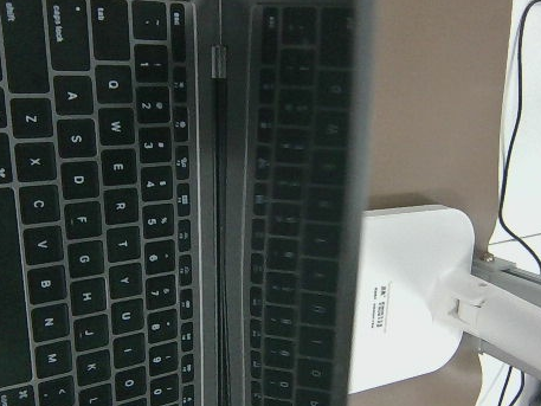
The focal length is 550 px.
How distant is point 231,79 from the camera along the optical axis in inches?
11.11

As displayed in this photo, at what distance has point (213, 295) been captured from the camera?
1.006ft

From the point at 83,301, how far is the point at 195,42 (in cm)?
14.0

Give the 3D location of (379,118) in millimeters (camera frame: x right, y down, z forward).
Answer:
(68, -53, 352)

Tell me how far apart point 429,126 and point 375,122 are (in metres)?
0.047

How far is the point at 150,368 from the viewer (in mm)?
293

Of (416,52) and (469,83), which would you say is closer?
(416,52)

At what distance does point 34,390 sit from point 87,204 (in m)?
0.096

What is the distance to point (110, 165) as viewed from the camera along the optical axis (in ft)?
0.860

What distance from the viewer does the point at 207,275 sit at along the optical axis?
302 mm

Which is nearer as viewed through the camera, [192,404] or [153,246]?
[153,246]

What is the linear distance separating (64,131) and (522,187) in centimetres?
52.1

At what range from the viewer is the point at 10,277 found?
24.6 centimetres

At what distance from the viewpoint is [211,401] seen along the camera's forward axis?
318 millimetres

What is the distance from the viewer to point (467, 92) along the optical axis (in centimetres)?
38.9

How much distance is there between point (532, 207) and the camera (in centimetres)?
63.2

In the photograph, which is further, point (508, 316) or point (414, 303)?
point (414, 303)

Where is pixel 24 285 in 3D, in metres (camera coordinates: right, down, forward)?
(-0.115, 0.039, 0.251)

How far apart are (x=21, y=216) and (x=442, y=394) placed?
349mm

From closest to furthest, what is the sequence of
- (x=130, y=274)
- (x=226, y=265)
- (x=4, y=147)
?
1. (x=4, y=147)
2. (x=130, y=274)
3. (x=226, y=265)

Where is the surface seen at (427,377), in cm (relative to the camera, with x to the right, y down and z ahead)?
(12.1, 13.4, 42.5)

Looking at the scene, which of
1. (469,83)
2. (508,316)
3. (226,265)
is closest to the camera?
(226,265)

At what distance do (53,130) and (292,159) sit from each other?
109mm
